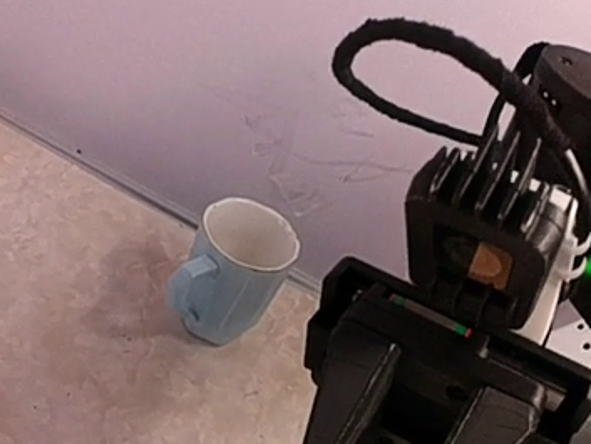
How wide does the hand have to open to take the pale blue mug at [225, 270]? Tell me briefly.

About 0.074 m across.

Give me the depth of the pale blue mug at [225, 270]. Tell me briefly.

Around 0.442 m.

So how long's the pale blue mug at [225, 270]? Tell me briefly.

Roughly 0.127 m at its longest.

